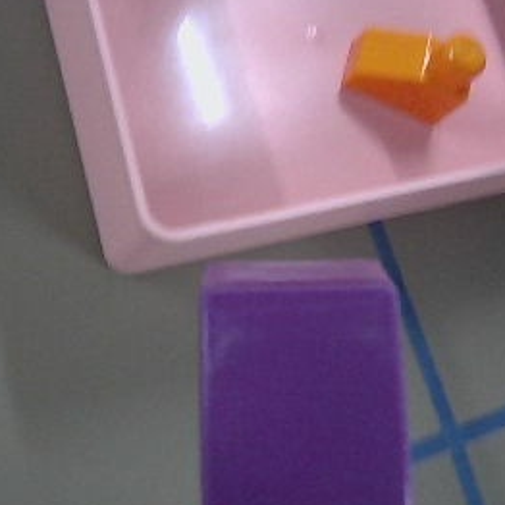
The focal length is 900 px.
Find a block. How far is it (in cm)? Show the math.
Pixel: (417, 74)
Endpoints: (346, 71), (471, 80)
Size in the image = sqrt((471 - 346)^2 + (80 - 71)^2) = 125 px
True size ≈ 7.0 cm
Depth = focal length * true size / size in the image = 900 * 7.0 / 125 = 50.4 cm
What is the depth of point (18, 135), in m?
0.441
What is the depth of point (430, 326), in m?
0.481
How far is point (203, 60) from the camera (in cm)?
48.6
